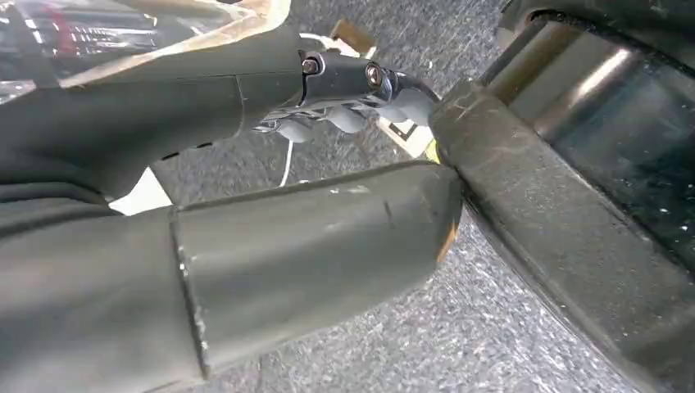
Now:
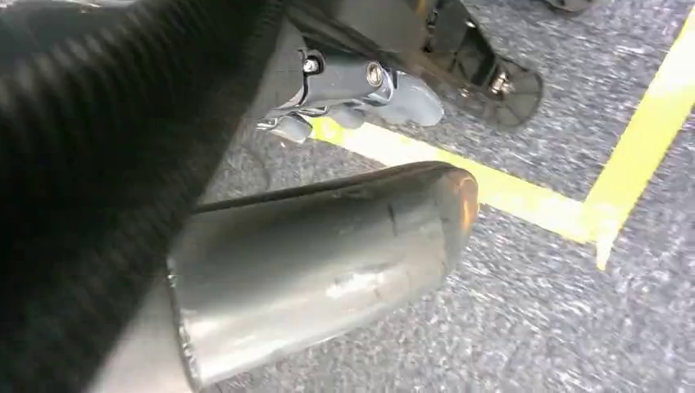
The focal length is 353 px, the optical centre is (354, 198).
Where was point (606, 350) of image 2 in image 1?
out of view
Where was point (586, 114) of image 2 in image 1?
out of view
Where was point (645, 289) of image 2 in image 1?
out of view
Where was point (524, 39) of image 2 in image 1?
out of view
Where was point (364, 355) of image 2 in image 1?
[399, 381]
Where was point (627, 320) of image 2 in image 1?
out of view
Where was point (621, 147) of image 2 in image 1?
out of view
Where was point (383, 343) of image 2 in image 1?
[423, 380]
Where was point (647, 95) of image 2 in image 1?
out of view
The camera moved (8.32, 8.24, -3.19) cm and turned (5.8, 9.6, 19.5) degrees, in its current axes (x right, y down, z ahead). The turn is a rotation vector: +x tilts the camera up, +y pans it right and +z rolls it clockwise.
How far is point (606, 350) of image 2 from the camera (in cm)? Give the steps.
In image 1: out of view, so can't triangulate
Estimated depth ≈ 53.8 cm
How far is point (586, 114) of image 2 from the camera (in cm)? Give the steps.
In image 1: out of view, so can't triangulate
Estimated depth ≈ 51.0 cm
